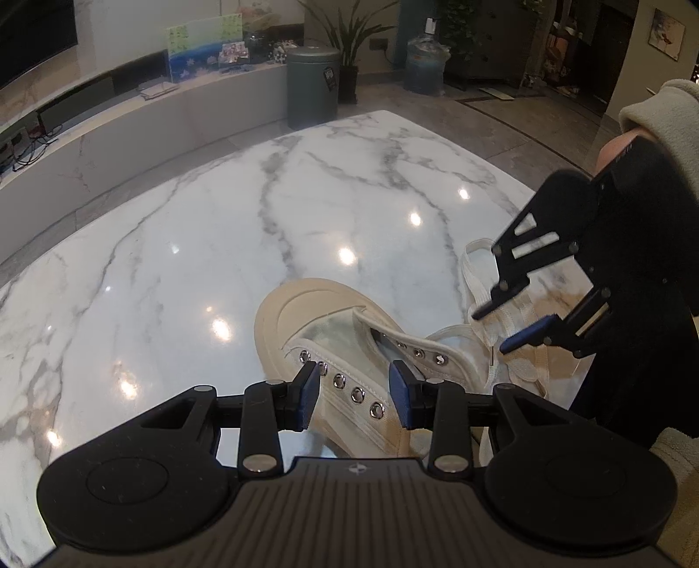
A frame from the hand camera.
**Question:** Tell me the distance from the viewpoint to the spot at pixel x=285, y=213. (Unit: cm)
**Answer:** 38.6 cm from the camera.

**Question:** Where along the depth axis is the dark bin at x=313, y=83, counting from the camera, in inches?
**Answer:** 47.8 in, roughly.

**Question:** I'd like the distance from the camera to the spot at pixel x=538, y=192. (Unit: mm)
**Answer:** Roughly 173 mm.

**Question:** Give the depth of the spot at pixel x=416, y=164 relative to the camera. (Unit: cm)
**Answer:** Roughly 48.8 cm from the viewpoint.

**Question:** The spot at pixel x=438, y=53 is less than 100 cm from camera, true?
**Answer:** No.

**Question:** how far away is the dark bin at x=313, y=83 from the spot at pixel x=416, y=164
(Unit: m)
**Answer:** I'd say 1.051 m.

